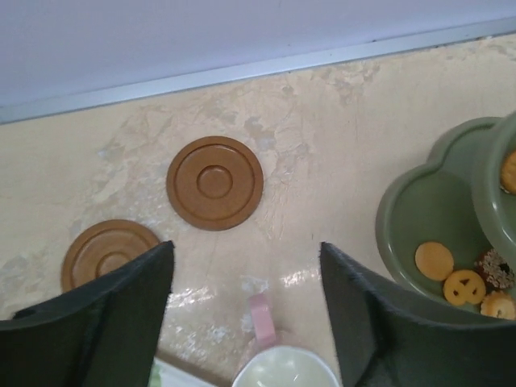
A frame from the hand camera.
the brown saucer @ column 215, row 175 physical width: 10.7cm
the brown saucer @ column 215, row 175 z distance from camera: 35.9cm
